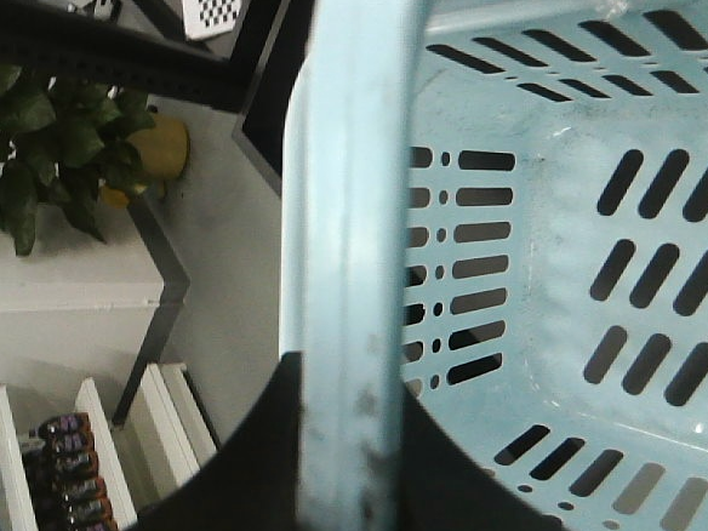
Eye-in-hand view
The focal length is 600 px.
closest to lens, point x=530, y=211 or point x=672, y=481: point x=672, y=481
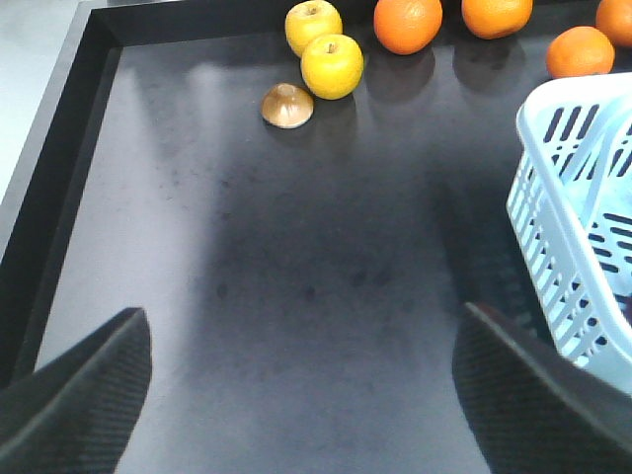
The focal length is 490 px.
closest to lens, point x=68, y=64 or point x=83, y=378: point x=83, y=378
